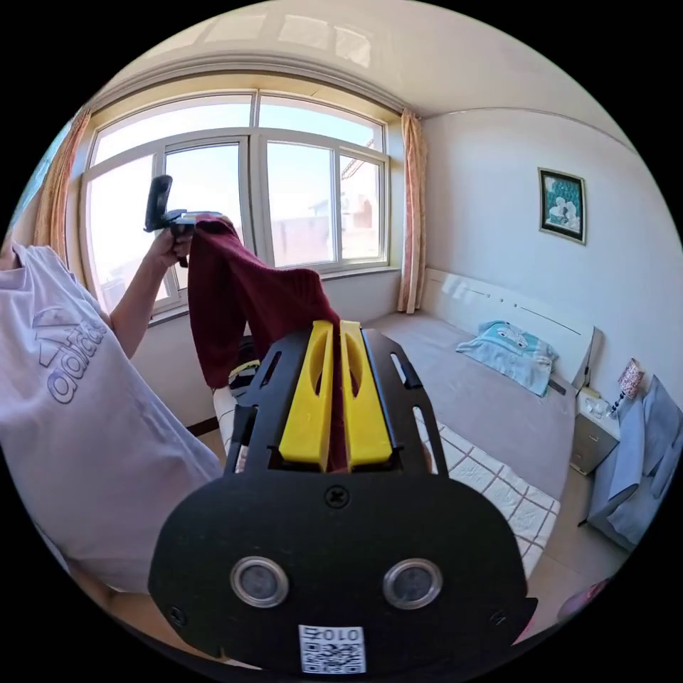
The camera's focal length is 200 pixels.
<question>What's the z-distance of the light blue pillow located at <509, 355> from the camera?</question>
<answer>approximately 1.22 metres</answer>
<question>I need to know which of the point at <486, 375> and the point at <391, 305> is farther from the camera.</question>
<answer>the point at <391, 305></answer>
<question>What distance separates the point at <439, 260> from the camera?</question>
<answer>approximately 1.84 metres</answer>
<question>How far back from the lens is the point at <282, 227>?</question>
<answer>approximately 1.37 metres</answer>
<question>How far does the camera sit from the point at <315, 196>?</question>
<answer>approximately 1.40 metres</answer>
